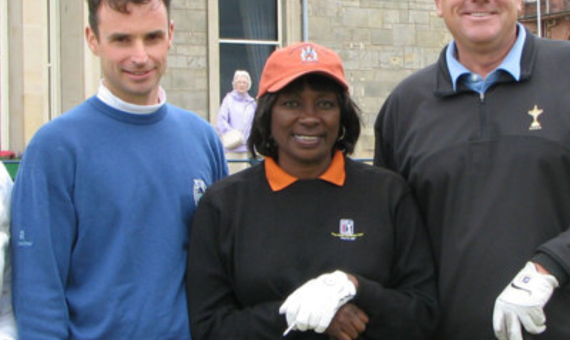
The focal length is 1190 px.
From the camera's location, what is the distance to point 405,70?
67.2ft

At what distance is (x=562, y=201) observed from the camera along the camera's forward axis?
373cm

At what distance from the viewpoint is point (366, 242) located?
11.9 ft

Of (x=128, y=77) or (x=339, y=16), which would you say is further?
(x=339, y=16)

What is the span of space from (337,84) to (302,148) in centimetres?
24

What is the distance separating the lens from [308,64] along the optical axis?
370cm

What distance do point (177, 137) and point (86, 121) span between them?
1.05 feet

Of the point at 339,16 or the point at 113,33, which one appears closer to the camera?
the point at 113,33

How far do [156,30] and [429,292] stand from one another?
1199mm

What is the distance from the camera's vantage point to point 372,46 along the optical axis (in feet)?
66.3

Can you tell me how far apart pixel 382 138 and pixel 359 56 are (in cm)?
1600

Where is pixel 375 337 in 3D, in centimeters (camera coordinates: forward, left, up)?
(359, -27, -51)

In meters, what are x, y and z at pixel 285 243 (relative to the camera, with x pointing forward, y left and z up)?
(3.62, 0.00, -0.23)

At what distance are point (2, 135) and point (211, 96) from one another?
414cm

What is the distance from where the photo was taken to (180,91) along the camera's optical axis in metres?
18.3

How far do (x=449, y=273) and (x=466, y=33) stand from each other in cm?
79

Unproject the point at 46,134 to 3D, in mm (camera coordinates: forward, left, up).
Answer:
(3704, 751, 113)

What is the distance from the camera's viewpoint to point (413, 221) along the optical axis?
3.72 meters

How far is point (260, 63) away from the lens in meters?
19.6

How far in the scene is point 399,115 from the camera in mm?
4100

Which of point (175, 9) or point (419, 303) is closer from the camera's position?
point (419, 303)
